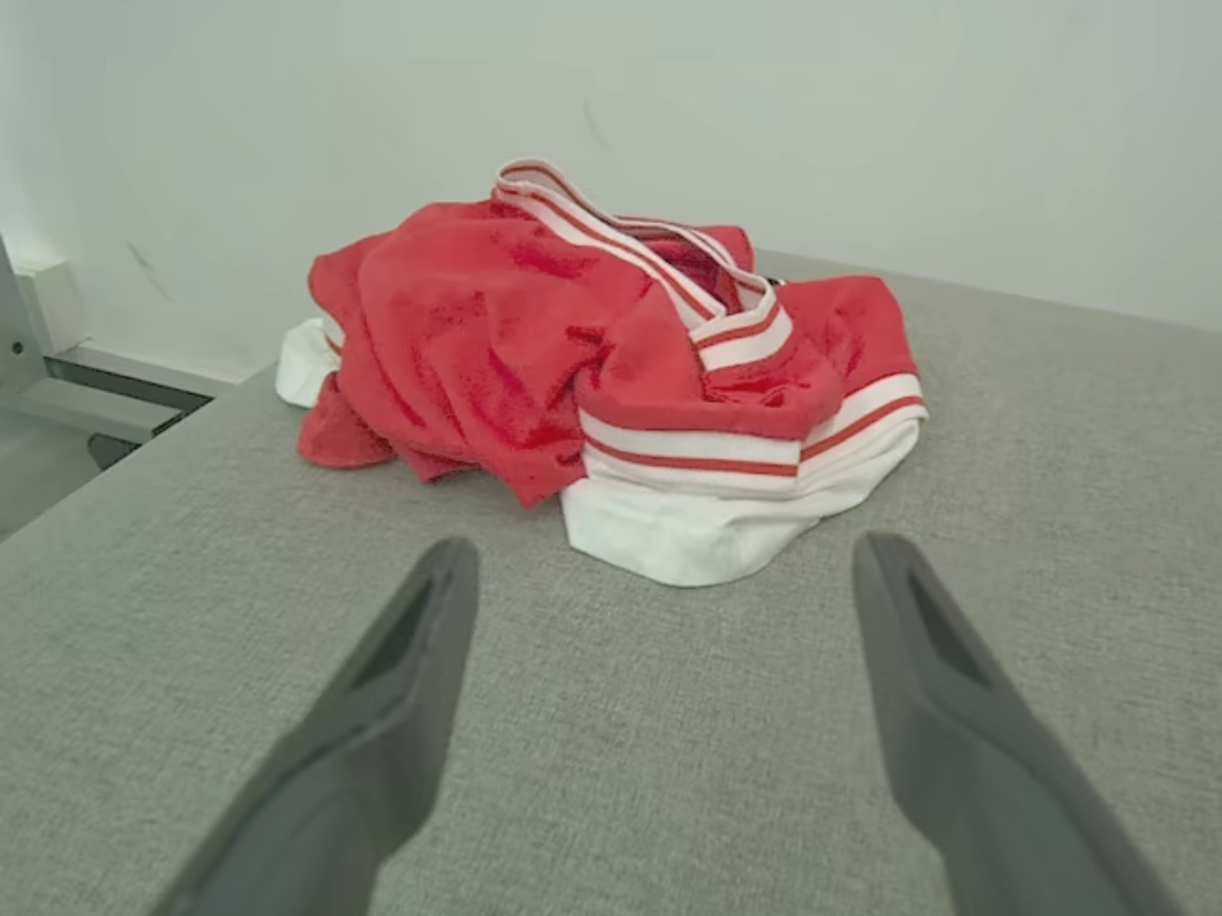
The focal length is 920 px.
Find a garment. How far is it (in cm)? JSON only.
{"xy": [558, 344], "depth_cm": 28.5}
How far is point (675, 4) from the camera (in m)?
0.626
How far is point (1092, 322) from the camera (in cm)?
44.1
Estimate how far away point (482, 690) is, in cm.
24.2
